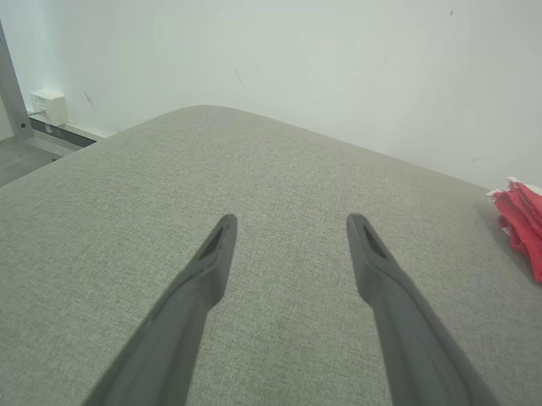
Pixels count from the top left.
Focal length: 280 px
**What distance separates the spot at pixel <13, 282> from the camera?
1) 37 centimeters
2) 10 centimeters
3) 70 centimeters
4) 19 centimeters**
4

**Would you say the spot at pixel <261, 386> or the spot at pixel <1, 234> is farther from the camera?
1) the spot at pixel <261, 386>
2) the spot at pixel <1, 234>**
2

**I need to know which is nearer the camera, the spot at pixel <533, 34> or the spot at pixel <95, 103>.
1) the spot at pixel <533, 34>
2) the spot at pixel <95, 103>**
1

